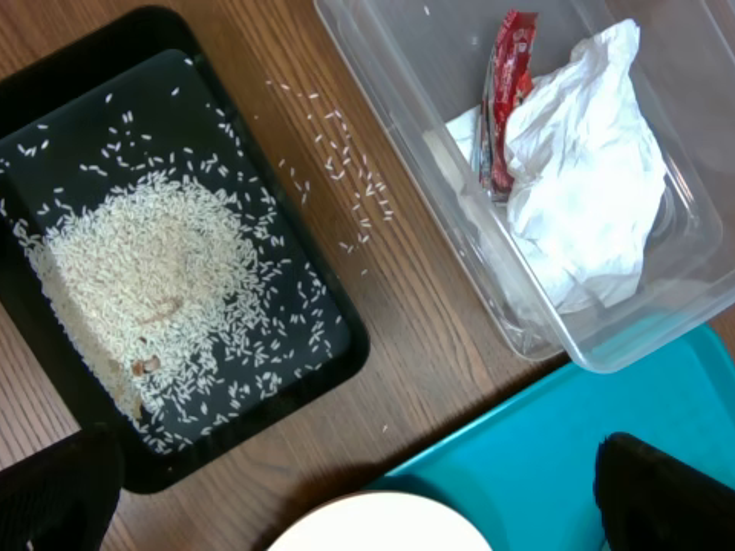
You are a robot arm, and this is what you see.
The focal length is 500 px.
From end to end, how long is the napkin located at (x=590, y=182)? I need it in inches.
6.4 inches
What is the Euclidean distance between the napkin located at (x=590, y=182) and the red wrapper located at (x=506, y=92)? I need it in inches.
3.3 inches
